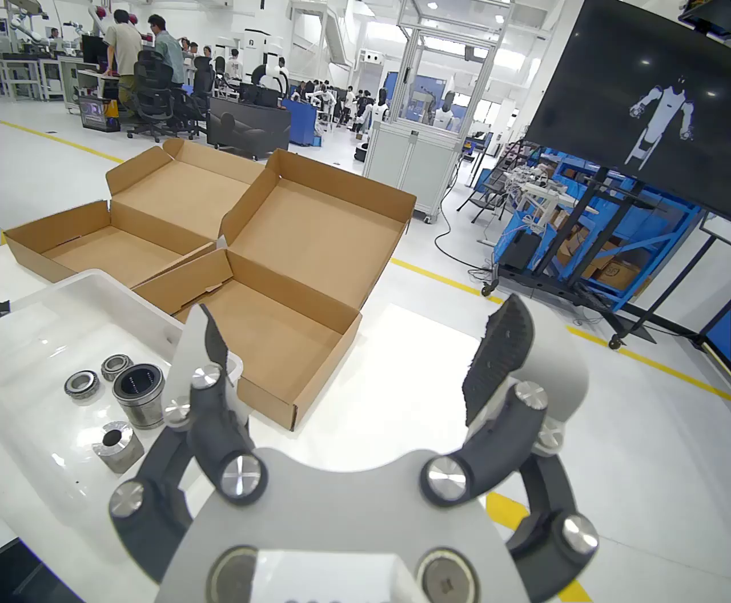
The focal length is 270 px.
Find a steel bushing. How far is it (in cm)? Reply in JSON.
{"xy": [138, 386], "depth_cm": 31.4}
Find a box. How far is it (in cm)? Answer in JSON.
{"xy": [184, 183], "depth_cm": 66.0}
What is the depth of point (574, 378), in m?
0.072
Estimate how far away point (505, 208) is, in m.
3.742
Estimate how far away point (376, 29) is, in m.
4.952
